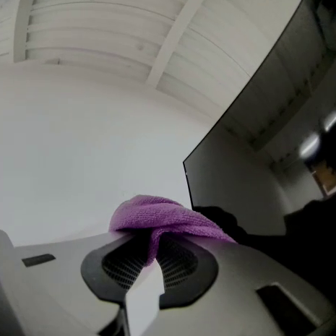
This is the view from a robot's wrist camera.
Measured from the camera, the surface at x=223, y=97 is 1.133 m away.
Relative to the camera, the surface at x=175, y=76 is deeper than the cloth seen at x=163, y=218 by 0.860 m.
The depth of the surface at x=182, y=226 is 0.088 m.
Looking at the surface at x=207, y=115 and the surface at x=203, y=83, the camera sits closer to the surface at x=203, y=83.
